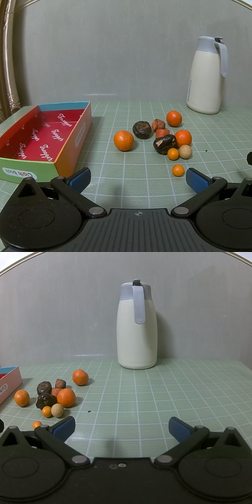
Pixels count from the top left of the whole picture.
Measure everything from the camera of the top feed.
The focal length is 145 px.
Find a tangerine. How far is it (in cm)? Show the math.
Location: (123, 140)
Edges: (116, 133), (131, 148)
Span in the image = √((131 − 116)² + (148 − 133)²) = 21 px
Actual span ≈ 3.9 cm
Distance = focal length × actual span / span in the image = 145 × 3.9 / 21 = 26.9 cm
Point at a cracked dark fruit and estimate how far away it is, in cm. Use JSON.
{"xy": [164, 144], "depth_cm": 25.0}
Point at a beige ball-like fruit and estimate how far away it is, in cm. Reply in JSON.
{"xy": [185, 151], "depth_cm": 24.6}
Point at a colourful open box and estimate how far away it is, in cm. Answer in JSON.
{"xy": [42, 135], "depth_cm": 30.0}
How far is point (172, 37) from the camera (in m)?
0.443
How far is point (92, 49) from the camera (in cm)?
46.5
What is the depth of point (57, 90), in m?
0.539
